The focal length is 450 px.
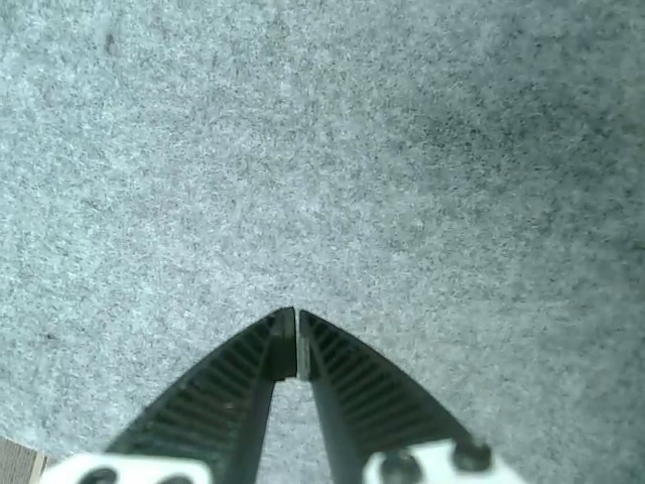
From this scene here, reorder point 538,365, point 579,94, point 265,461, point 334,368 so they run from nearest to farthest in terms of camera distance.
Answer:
point 334,368, point 579,94, point 538,365, point 265,461

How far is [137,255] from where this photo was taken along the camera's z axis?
0.236 m

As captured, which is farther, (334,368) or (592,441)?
(592,441)

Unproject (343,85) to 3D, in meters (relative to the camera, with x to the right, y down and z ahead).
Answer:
(0.010, -0.072, 0.207)

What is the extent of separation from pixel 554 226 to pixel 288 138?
0.431 feet

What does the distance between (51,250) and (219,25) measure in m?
0.143

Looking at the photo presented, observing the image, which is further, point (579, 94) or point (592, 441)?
point (592, 441)

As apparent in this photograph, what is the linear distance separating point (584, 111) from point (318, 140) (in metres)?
0.117

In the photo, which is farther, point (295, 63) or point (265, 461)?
point (265, 461)

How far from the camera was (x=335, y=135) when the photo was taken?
213mm

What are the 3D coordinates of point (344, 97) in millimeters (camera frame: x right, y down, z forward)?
(11, -67, 208)

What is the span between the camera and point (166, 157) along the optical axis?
0.730 ft

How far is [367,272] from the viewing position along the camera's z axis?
0.745 ft

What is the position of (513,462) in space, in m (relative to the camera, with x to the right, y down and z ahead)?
(0.102, 0.116, 0.242)

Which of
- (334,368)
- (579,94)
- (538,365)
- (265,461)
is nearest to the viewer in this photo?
(334,368)

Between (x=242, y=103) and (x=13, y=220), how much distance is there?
0.448 feet

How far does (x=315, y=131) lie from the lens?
213mm

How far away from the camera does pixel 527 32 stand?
0.640ft

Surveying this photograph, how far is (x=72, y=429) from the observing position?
0.264 metres

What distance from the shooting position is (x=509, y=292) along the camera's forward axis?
0.223 m

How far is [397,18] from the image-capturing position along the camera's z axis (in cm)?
19.8

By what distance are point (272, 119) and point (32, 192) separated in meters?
0.130

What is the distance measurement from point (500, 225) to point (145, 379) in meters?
0.204
